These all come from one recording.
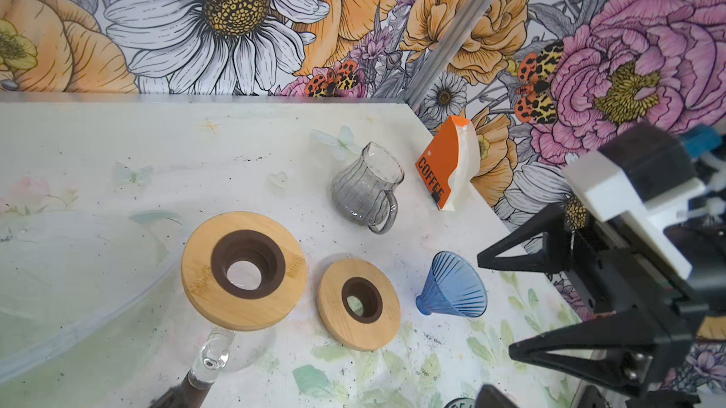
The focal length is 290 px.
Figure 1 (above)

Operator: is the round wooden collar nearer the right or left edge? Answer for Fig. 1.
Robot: Left.
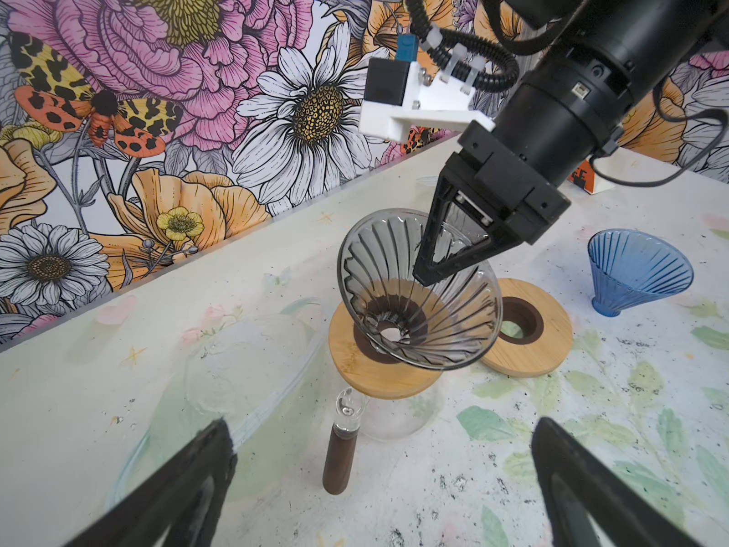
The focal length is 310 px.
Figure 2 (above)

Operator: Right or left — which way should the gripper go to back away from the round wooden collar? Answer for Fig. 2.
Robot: Left.
